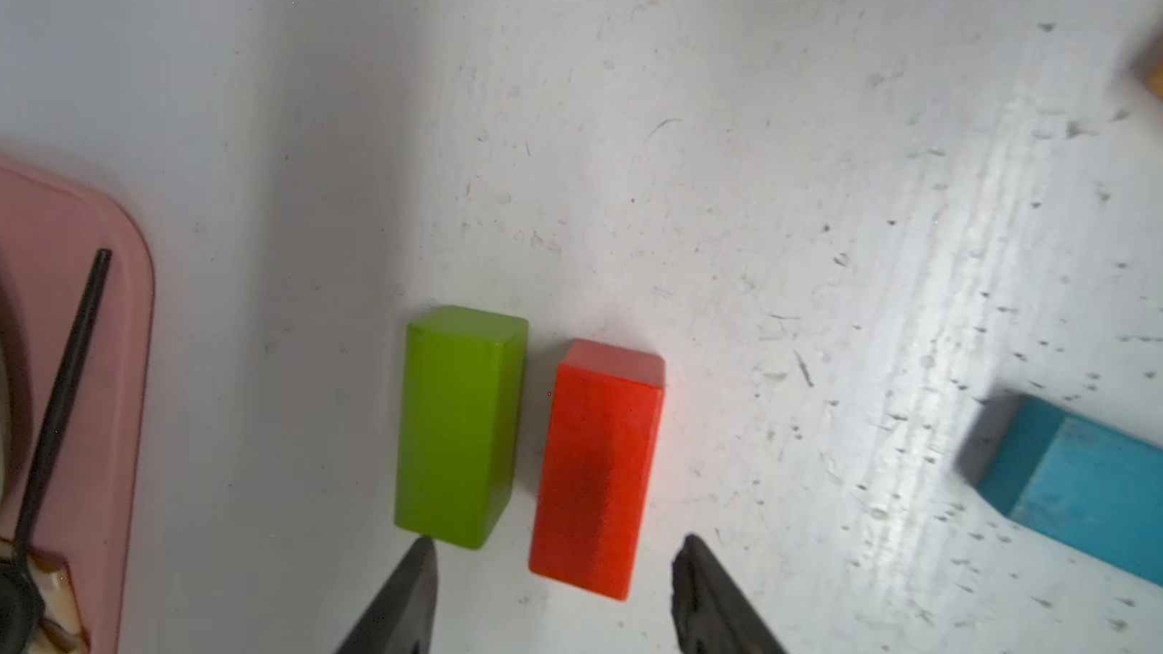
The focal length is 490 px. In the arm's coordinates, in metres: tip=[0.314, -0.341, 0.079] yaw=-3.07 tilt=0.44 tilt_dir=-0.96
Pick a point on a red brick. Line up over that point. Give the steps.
Red brick: pixel (595, 469)
Going straight down, the gripper lands at: (589, 463)
Gap right in the image ≈ 0.002 m
Gap up in the image ≈ -0.002 m
Image right, in the arm's axes = (cos(yaw), sin(yaw)) = (cos(-3.07), sin(-3.07)) = (-0.997, -0.072)
Image up, in the arm's axes = (-sin(yaw), cos(yaw)) = (0.072, -0.997)
Move = gap right × image right + gap up × image up = 0.002 × (-0.997, -0.072) + (-0.002) × (0.072, -0.997) = (-0.002, 0.002) m
Goal = tip + move = (0.314, -0.341) + (-0.002, 0.002) = (0.312, -0.339) m
Distance to move = √((-0.002)² + 0.002²) = 0.003 m
Already lined up (within 0.02 m)? 0.003 < 0.02, so yes
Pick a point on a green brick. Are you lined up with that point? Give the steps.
Green brick: pixel (459, 426)
Going straight down, the gripper lands at: (589, 463)
Gap right in the image ≈ -0.038 m
Gap up in the image ≈ 0.007 m
Image right, in the arm's axes = (cos(yaw), sin(yaw)) = (cos(-3.07), sin(-3.07)) = (-0.997, -0.072)
Image up, in the arm's axes = (-sin(yaw), cos(yaw)) = (0.072, -0.997)
Move = gap right × image right + gap up × image up = -0.038 × (-0.997, -0.072) + 0.007 × (0.072, -0.997) = (0.038, -0.004) m
Goal = tip + move = (0.314, -0.341) + (0.038, -0.004) = (0.352, -0.345) m
Distance to move = √(0.038² + (-0.004)²) = 0.038 m
Lined up (within 0.02 m)? 0.038 ≥ 0.02, so no
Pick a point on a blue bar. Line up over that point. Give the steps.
Blue bar: pixel (1124, 516)
Going straight down, the gripper lands at: (589, 463)
Gap right in the image ≈ 0.130 m
Gap up in the image ≈ -0.005 m
Image right, in the arm's axes = (cos(yaw), sin(yaw)) = (cos(-3.07), sin(-3.07)) = (-0.997, -0.072)
Image up, in the arm's axes = (-sin(yaw), cos(yaw)) = (0.072, -0.997)
Move = gap right × image right + gap up × image up = 0.130 × (-0.997, -0.072) + (-0.005) × (0.072, -0.997) = (-0.130, -0.004) m
Goal = tip + move = (0.314, -0.341) + (-0.130, -0.004) = (0.184, -0.345) m
Distance to move = √((-0.130)² + (-0.004)²) = 0.130 m
Already lined up (within 0.02 m)? 0.130 ≥ 0.02, so no
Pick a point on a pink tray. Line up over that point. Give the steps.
Pink tray: pixel (119, 308)
Going straight down, the gripper lands at: (589, 463)
Gap right in the image ≈ -0.200 m
Gap up in the image ≈ 0.029 m
Image right, in the arm's axes = (cos(yaw), sin(yaw)) = (cos(-3.07), sin(-3.07)) = (-0.997, -0.072)
Image up, in the arm's axes = (-sin(yaw), cos(yaw)) = (0.072, -0.997)
Move = gap right × image right + gap up × image up = -0.200 × (-0.997, -0.072) + 0.029 × (0.072, -0.997) = (0.201, -0.015) m
Goal = tip + move = (0.314, -0.341) + (0.201, -0.015) = (0.515, -0.356) m
Distance to move = √(0.201² + (-0.015)²) = 0.202 m
Already lined up (within 0.02 m)? 0.202 ≥ 0.02, so no
